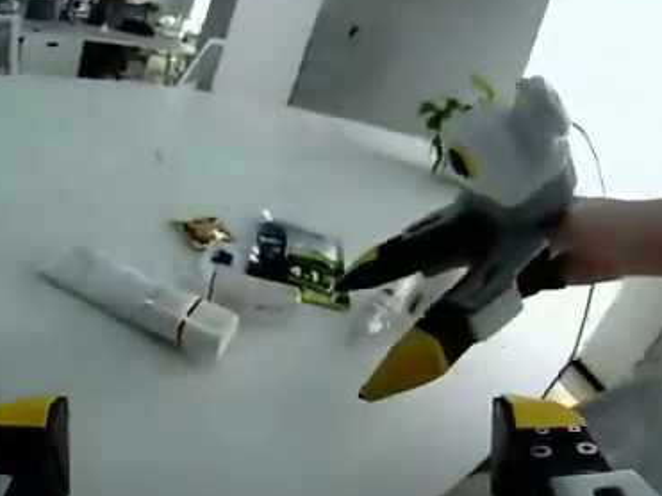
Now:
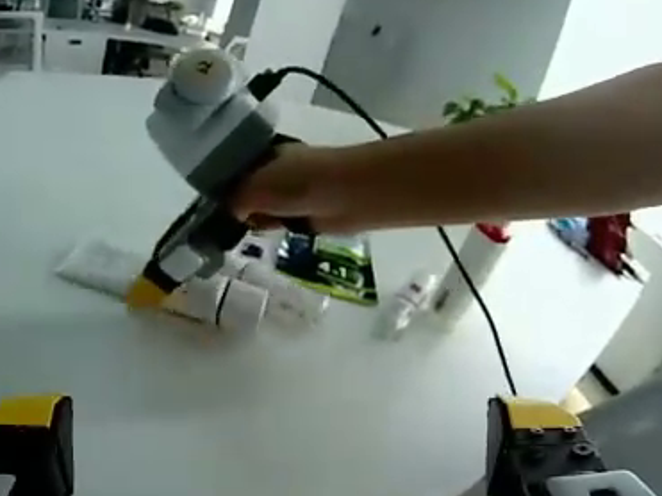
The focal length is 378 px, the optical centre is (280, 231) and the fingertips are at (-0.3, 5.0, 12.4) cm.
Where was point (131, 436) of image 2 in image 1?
[118, 439]
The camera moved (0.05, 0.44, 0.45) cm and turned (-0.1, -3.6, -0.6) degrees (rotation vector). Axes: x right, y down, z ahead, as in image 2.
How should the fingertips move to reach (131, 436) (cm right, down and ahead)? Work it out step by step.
Match in image 1: (118, 439)
Lens distortion: too large to triangulate
Depth by eye ≈ 20.2 cm
Right of the camera ≈ -9.5 cm
Down from the camera ≈ 13.1 cm
Offset = (right, down, depth) - fingertips = (-9.5, 13.1, 20.2) - (-0.3, 5.0, 12.4) = (-9.2, 8.1, 7.8) cm
Is that point where the fingertips would close? no
